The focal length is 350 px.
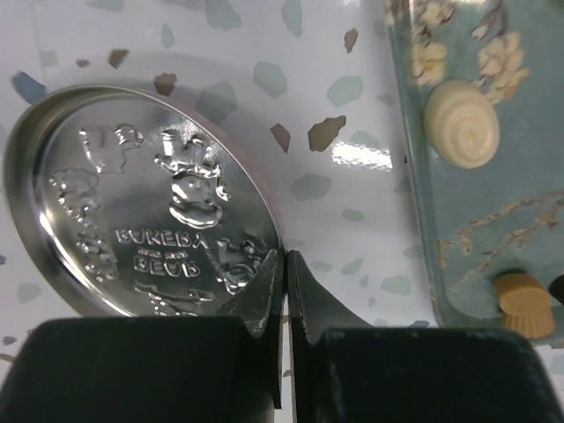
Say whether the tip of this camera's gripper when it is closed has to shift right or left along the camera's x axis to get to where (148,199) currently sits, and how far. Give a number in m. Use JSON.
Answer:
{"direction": "left", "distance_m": 0.062}

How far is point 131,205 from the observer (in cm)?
15.9

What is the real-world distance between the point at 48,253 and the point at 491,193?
0.736 ft

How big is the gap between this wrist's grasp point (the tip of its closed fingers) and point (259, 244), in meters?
0.013

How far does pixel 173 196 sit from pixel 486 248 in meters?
0.160

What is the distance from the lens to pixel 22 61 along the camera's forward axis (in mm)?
141

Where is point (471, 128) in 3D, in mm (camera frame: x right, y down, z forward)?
(72, -35, 136)

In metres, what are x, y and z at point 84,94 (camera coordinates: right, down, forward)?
(-0.081, -0.048, 0.135)

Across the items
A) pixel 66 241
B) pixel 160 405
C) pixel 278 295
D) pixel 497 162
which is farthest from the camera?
pixel 66 241

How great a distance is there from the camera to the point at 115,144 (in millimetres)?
146

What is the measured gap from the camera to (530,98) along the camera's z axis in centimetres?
14.1

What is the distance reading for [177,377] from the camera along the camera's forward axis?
3.1 cm

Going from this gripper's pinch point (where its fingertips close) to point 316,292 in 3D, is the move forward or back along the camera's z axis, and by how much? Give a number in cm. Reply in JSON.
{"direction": "back", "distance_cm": 5.1}

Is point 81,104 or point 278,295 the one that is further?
point 81,104

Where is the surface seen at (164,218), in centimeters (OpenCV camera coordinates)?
(-5.7, 0.1, 15.8)

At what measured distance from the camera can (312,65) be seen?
142 millimetres

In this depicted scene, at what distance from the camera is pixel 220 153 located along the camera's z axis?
0.447ft

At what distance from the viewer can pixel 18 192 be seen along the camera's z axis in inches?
6.34

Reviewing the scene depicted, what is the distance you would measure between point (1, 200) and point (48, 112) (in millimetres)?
67

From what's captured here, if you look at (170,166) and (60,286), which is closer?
(170,166)

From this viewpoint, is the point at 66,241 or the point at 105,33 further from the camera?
the point at 66,241

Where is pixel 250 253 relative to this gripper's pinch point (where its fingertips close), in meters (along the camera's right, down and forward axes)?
(-0.015, -0.002, 0.004)

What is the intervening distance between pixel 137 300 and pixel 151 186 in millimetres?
70

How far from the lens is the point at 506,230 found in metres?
0.176

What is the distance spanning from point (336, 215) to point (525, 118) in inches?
3.65

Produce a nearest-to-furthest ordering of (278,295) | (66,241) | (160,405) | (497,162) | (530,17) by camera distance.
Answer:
(160,405), (278,295), (530,17), (497,162), (66,241)

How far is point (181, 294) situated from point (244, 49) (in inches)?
4.65
